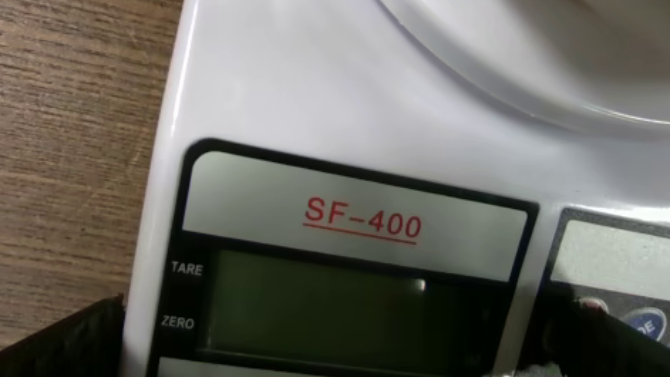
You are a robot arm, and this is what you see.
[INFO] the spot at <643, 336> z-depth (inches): 3.1
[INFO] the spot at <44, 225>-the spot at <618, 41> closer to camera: spot at <618, 41>
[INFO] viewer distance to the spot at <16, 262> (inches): 4.0
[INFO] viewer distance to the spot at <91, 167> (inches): 4.0
